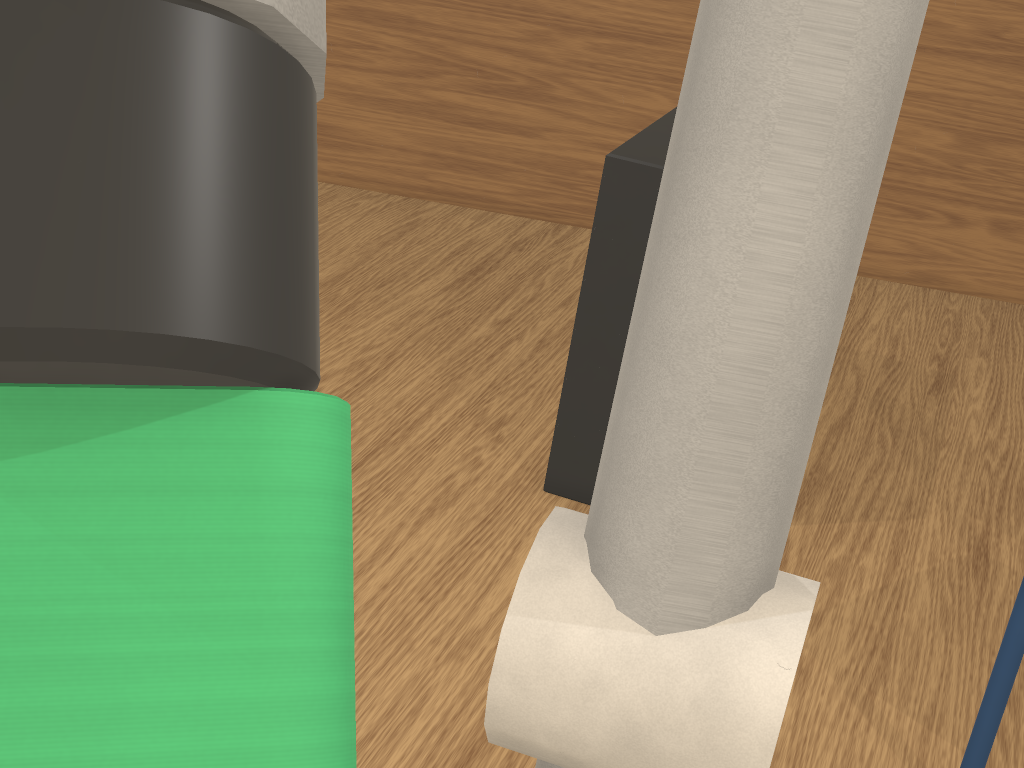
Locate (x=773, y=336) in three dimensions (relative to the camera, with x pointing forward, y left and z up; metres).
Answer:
(0.465, -0.080, 0.015)

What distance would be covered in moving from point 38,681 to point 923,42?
3.89 metres

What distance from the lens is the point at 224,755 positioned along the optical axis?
0.557ft

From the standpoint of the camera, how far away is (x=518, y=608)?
0.51 meters

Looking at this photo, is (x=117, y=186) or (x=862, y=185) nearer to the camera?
(x=117, y=186)

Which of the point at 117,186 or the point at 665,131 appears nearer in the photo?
the point at 117,186

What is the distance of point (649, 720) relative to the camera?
49.6 cm

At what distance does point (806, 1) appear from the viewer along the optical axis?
0.43m

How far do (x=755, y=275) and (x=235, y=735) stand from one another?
0.32 m

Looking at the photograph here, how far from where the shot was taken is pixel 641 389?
0.49 m

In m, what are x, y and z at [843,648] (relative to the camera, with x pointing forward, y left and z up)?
(2.261, -0.494, -0.394)

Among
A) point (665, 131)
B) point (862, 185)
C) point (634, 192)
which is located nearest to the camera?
point (862, 185)

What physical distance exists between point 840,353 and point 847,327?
0.647 feet

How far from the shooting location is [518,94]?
3.92 meters

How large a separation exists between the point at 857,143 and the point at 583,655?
0.18m

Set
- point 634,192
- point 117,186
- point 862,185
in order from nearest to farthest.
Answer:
point 117,186 < point 862,185 < point 634,192

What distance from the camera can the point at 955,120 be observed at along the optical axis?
3.87m

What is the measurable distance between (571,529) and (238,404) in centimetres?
35.6

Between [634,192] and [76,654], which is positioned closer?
[76,654]

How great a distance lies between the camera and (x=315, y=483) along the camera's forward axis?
18.1 centimetres

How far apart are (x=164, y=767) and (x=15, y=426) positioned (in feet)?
0.14

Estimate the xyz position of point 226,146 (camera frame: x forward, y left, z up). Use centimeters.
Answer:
(17.3, 3.2, 2.7)

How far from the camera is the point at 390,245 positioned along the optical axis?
3655 millimetres
